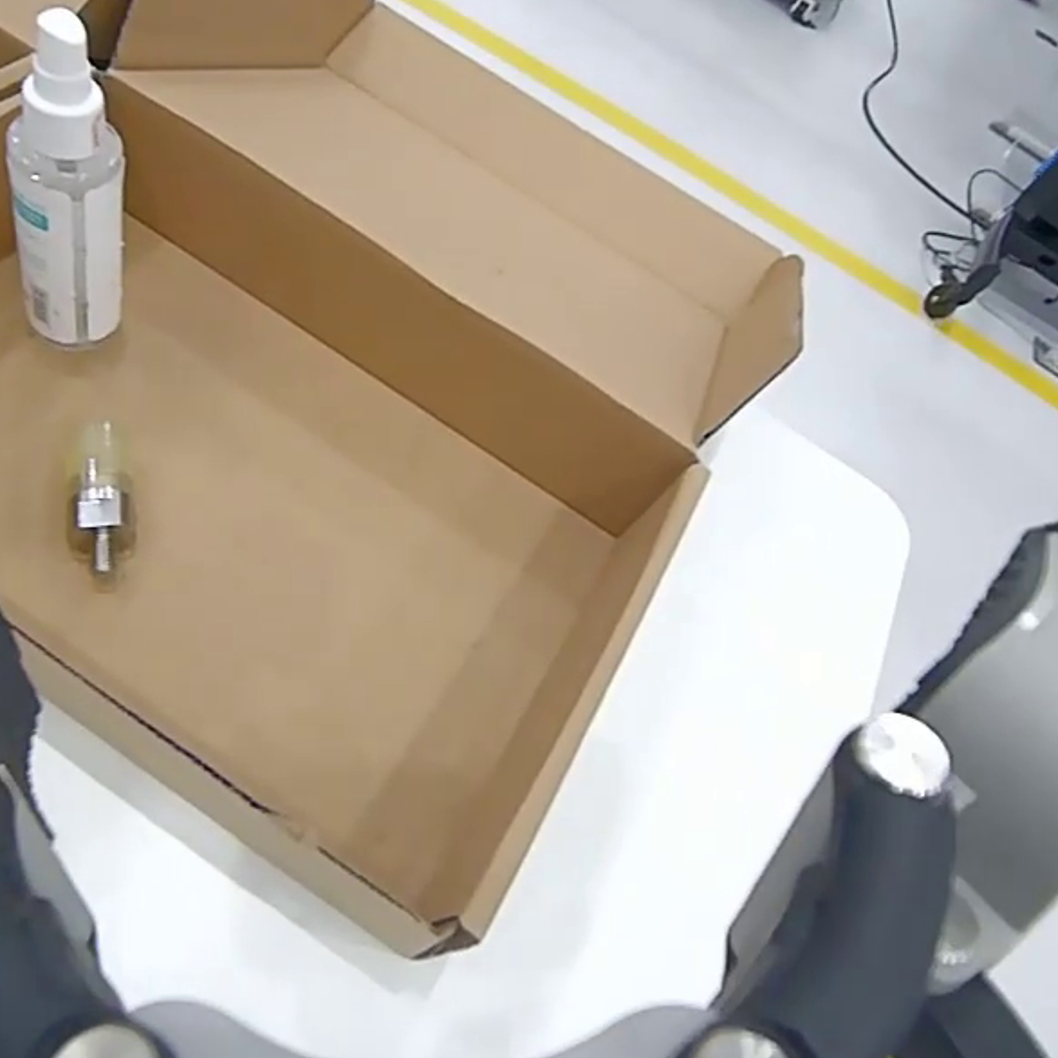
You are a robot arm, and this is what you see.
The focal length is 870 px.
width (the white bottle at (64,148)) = 3.9 cm
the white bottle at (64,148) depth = 30.2 cm
